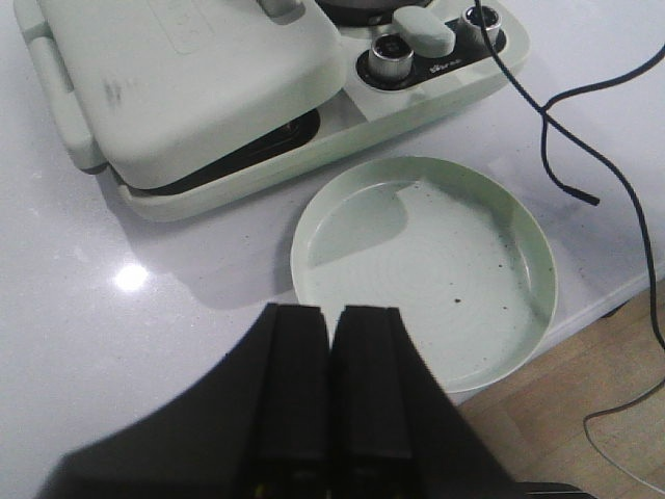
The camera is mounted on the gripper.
[request] Would you say the spot at (635, 67) sits under 20 cm away from the camera?
1. No
2. Yes
[reply] 1. No
[request] Would you say the spot at (619, 127) sits under 21 cm away from the camera?
1. Yes
2. No
[reply] 2. No
[request] Would you say the spot at (364, 347) sits under 17 cm away from the camera?
1. No
2. Yes
[reply] 2. Yes
